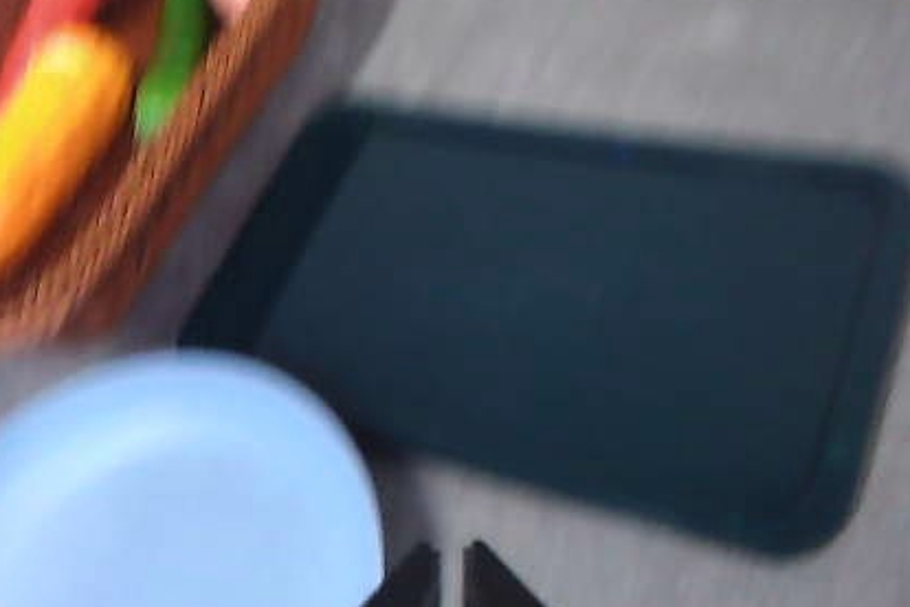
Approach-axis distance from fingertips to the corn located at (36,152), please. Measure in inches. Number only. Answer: 13.8
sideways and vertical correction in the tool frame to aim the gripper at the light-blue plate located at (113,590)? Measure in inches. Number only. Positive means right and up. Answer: -4.9, -5.9
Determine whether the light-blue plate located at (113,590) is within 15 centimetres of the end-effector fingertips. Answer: no
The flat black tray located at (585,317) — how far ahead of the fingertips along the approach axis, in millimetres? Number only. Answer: 248
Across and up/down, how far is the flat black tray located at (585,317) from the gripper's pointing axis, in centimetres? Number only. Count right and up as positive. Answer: +5.3, -5.8
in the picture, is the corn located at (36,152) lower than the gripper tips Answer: no
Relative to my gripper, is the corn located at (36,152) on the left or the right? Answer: left
